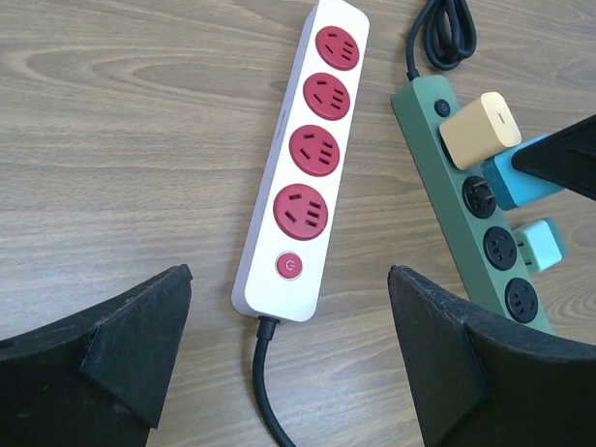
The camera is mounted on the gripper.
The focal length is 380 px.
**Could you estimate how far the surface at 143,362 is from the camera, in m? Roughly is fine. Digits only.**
0.11

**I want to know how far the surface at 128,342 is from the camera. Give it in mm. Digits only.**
99

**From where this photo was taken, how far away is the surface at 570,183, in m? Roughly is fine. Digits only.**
0.23

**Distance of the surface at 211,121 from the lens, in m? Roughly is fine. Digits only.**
0.26

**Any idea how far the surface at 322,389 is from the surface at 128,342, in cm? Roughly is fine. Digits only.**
18

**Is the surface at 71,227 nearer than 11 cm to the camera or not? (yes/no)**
no

